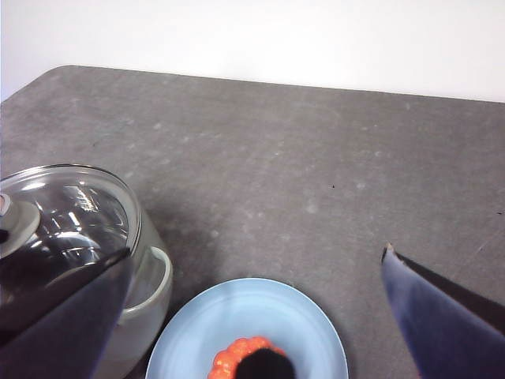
How far must the jaws travel forward to reach the level of the lid seen at (69, 215)? (Unit: centimetres) Leave out the unit.

28.3

Side of the blue plate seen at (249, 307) with respect to the end effector: left or right?

left

Align with the lid seen at (69, 215): left or right?

left

would 30 cm of forward travel leave the gripper short of the blue plate
True or false?

False

